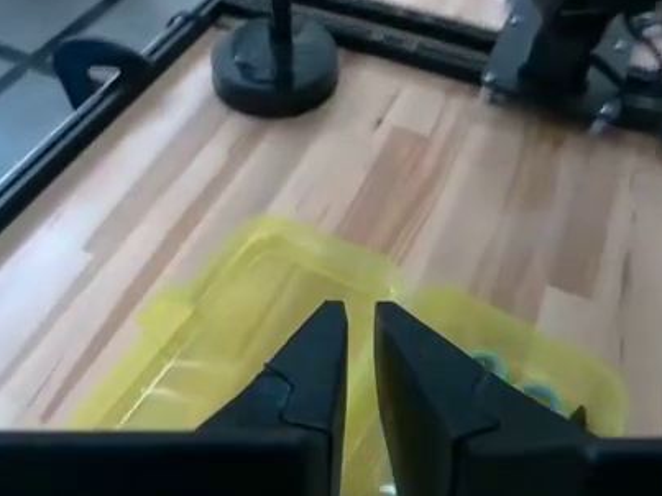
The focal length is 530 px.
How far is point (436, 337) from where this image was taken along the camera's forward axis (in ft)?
0.29

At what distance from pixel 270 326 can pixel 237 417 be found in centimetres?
32.1

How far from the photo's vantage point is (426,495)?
3.00 inches

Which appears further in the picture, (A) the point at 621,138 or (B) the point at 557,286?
(A) the point at 621,138

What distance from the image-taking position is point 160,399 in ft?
1.14

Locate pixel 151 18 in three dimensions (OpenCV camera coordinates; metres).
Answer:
(-0.701, -0.897, 2.037)

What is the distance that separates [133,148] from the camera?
47.6 centimetres

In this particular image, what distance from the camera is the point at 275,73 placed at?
0.50m

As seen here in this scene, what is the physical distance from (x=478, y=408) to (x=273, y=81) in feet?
1.52

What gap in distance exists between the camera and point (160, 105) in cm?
51.0

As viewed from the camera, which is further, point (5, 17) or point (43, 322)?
point (5, 17)

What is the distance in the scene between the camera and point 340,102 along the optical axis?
0.52 metres

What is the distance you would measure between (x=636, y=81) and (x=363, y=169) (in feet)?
0.92

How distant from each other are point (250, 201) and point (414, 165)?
0.15 meters

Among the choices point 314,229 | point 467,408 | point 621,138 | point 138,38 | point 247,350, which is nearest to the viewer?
point 467,408

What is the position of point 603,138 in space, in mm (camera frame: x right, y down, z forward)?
(251, -101, 491)

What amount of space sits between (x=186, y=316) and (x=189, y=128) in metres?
0.20

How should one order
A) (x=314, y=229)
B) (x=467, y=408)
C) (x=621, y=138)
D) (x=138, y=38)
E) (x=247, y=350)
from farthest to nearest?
(x=138, y=38)
(x=621, y=138)
(x=314, y=229)
(x=247, y=350)
(x=467, y=408)

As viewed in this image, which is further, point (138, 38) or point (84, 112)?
point (138, 38)

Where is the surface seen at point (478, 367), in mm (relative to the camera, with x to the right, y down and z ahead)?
(21, 17, 77)

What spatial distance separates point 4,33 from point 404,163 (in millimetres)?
2142

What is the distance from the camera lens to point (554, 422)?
0.06m

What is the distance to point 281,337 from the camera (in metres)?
0.37
